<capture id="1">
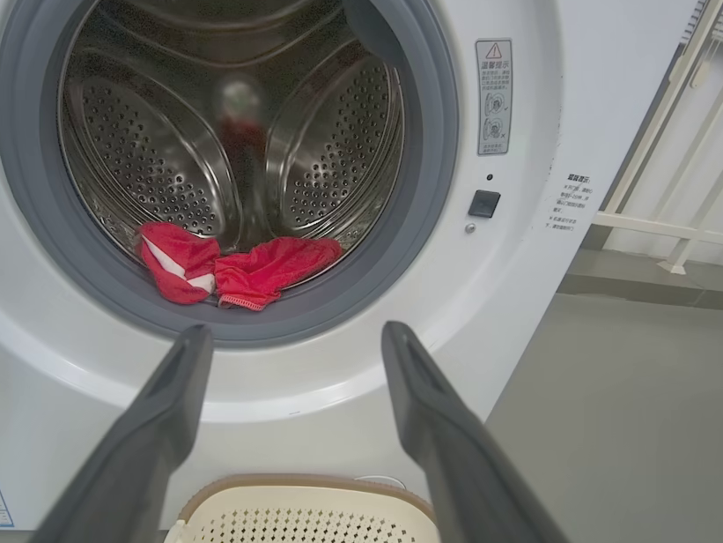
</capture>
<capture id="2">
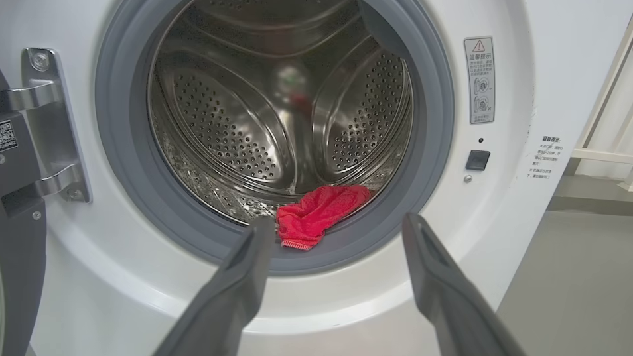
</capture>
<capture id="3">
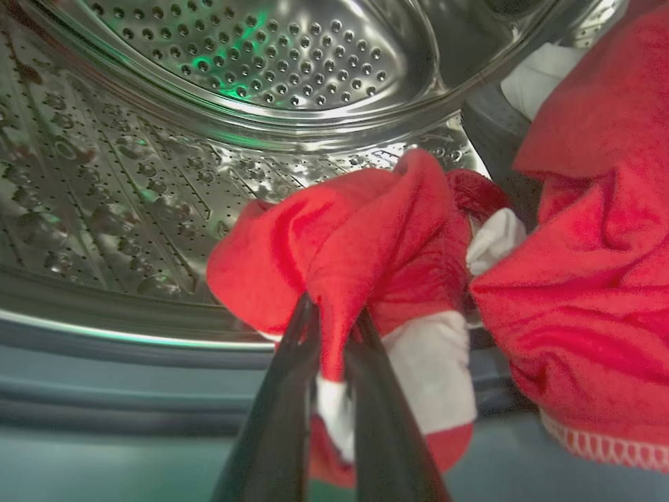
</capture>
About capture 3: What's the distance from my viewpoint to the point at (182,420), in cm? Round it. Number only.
13
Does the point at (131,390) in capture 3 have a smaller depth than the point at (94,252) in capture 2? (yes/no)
yes
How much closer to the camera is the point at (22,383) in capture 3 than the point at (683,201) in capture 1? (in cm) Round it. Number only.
133
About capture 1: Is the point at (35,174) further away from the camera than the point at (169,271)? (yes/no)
no
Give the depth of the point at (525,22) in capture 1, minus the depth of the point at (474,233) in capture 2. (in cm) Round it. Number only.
-6
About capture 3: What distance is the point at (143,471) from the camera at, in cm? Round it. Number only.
12
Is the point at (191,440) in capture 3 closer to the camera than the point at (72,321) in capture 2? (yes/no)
yes
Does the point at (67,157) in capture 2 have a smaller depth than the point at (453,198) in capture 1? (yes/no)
yes
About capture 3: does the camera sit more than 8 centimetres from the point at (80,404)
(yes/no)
yes
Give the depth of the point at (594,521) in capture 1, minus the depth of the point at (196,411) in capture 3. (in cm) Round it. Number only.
55
